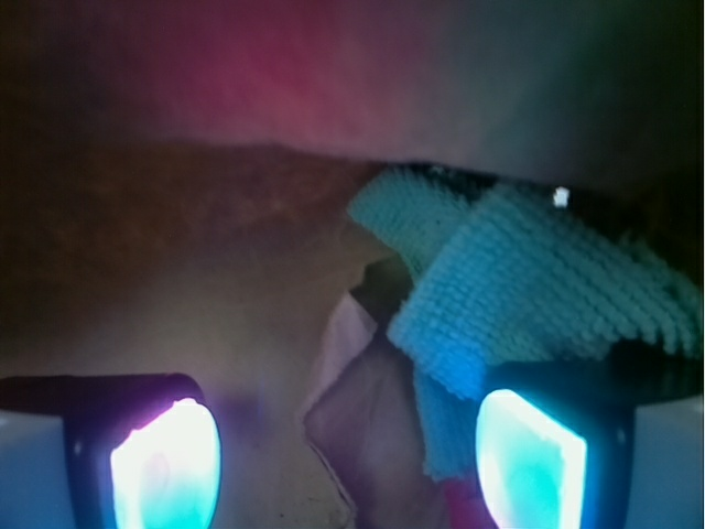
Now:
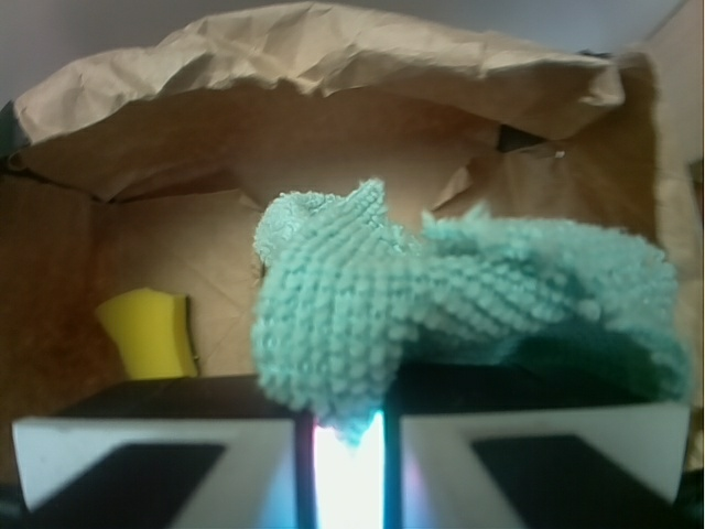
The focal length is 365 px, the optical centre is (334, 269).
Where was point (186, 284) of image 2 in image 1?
out of view
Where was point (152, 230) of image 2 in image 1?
out of view
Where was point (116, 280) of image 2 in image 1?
out of view
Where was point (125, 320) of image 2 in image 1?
out of view
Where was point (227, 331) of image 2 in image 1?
out of view
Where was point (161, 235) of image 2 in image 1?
out of view
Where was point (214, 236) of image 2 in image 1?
out of view
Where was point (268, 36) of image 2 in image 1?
out of view
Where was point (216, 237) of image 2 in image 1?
out of view
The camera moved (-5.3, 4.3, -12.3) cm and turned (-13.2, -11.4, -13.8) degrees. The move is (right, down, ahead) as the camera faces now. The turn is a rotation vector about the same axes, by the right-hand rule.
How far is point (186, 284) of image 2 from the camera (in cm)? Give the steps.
Match in image 1: out of view, so can't triangulate
Estimated depth ≈ 22.6 cm
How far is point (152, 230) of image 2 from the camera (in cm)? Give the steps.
Match in image 1: out of view, so can't triangulate
Estimated depth ≈ 23.1 cm
